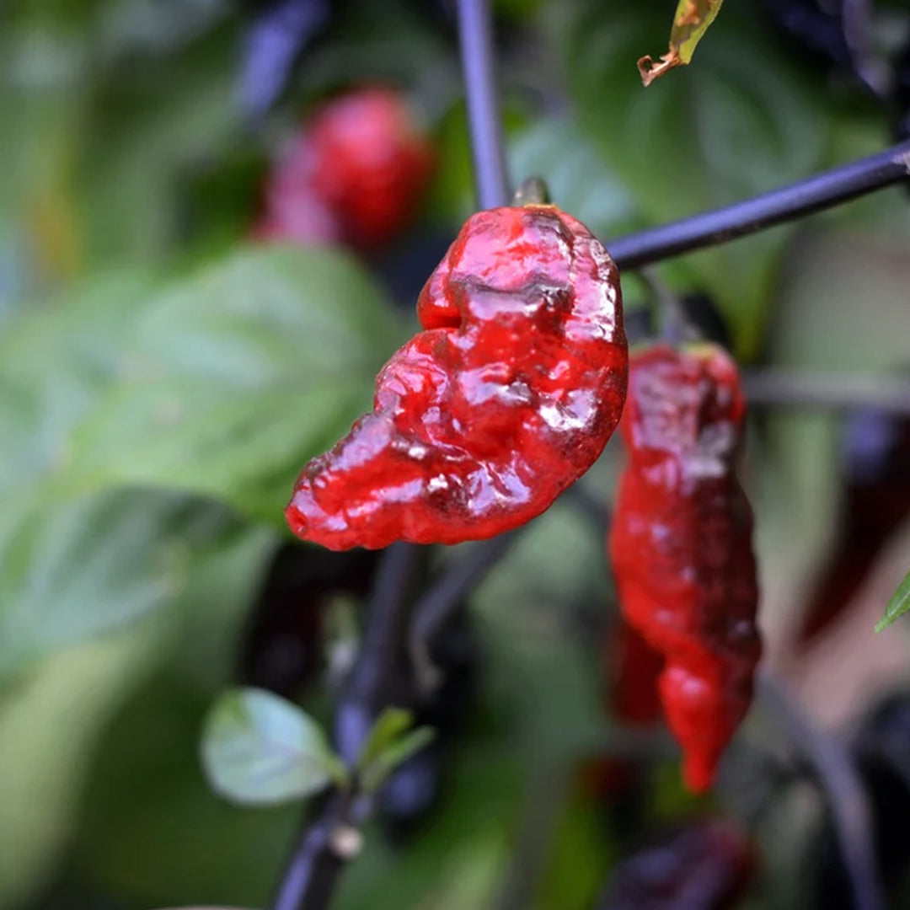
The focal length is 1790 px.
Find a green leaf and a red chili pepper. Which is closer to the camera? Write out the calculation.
Green leaf: at (241, 379), depth: about 31.8 cm
Red chili pepper: at (689, 545), depth: about 23.8 cm
Depths: 23.8 < 31.8
Closer: red chili pepper
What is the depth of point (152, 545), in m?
0.353
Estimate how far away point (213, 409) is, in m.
0.308
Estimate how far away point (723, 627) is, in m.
0.240
